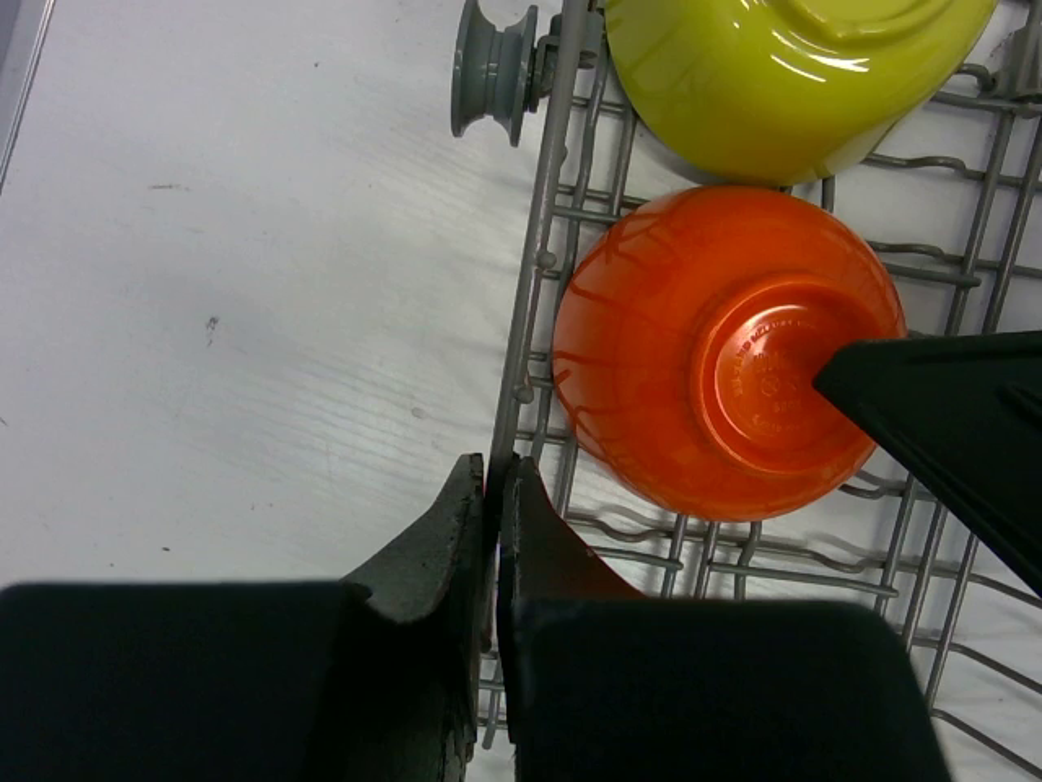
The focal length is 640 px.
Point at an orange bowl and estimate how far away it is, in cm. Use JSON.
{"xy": [704, 316], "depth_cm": 15.6}
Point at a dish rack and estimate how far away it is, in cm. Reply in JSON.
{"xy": [598, 129], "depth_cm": 20.8}
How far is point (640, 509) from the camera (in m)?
0.23
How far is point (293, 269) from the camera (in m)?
0.22
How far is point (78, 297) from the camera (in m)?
0.22
